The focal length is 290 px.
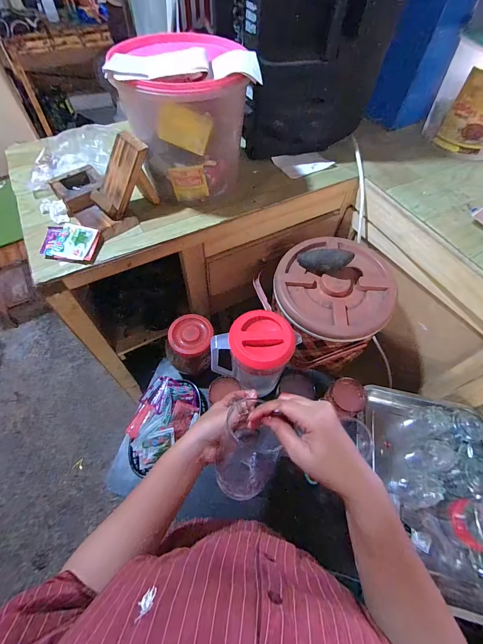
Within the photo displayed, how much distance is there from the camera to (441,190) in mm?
719

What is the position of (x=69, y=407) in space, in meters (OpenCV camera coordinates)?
(-0.845, 0.418, 1.439)

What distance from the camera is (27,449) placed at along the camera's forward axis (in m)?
1.346

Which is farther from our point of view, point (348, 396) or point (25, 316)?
point (25, 316)

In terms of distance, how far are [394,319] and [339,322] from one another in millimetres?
346

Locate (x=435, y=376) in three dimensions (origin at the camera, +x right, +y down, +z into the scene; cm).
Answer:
(54.5, 15.3, 82.7)

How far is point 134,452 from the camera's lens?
0.633 meters

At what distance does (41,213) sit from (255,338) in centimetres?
53.5

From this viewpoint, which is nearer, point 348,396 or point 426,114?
point 348,396

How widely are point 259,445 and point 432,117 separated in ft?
3.334

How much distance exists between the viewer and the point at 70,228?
1.850ft

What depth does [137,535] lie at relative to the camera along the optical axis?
355mm

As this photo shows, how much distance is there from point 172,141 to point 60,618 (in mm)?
649

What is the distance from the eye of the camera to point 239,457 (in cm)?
40.0

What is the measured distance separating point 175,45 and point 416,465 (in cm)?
101.3

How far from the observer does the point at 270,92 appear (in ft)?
2.054

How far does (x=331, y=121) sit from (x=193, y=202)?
37.3cm

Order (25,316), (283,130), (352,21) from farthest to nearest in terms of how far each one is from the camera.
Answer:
(25,316) → (283,130) → (352,21)

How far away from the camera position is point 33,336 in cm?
163.4

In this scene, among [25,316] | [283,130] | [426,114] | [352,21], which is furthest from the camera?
[25,316]

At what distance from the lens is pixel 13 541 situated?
3.933ft

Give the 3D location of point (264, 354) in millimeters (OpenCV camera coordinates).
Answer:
(43, 60, 551)

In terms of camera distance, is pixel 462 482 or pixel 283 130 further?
pixel 283 130
